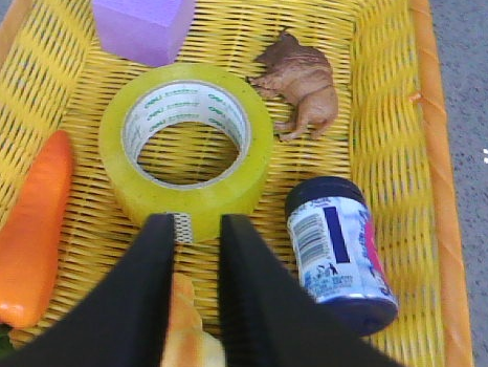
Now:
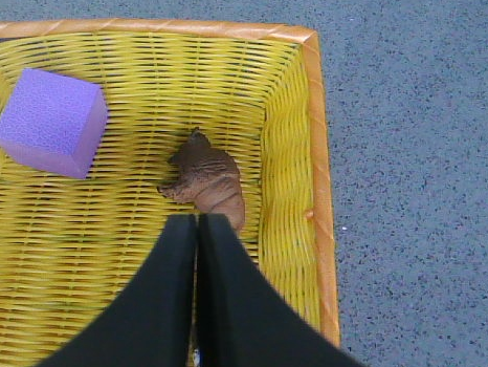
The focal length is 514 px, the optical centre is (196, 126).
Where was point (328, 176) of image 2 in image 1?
[436, 59]
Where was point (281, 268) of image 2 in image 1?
[378, 157]
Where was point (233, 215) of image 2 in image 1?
[326, 105]
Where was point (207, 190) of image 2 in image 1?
[300, 80]
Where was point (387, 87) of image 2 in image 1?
[478, 15]
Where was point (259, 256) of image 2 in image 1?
[350, 152]
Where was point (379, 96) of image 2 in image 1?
[470, 22]
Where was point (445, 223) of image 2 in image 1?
out of view
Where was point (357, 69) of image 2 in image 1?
out of view
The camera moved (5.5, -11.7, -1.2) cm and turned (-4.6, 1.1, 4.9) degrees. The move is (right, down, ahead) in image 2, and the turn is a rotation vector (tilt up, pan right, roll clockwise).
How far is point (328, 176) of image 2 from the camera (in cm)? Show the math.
Same point in image 1: (436, 59)
Lens distortion: small
With the camera's turn undone = (436, 59) rotated by (4.6, -1.1, -4.9) degrees = (419, -3)
Parallax in y = -3 − 176 = -179 px
Pixels from centre = -3 − 126 = -129 px
Depth = (focal length × move down − pixels from centre × move ahead) ÷ parallax = (514 × (-11.7) − (-129) × (-1.2)) ÷ (-179) = (-6013.8 − 154.8) ÷ (-179) = -6168.6 ÷ (-179) = 34.5 cm
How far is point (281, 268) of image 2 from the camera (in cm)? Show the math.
Same point in image 1: (378, 157)
Lens distortion: small
With the camera's turn undone = (378, 157) rotated by (4.6, -1.1, -4.9) degrees = (367, 101)
Parallax in y = 101 − 268 = -167 px
Pixels from centre = 101 − 126 = -25 px
Depth = (focal length × move down − pixels from centre × move ahead) ÷ parallax = (514 × (-11.7) − (-25) × (-1.2)) ÷ (-167) = (-6013.8 − 30) ÷ (-167) = -6043.8 ÷ (-167) = 36.2 cm
